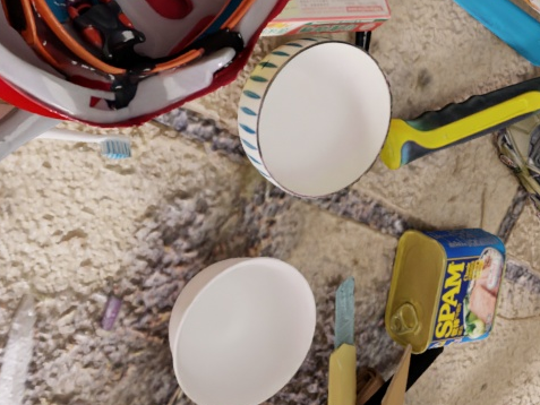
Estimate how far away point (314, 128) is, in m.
0.729
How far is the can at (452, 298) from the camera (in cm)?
89.9
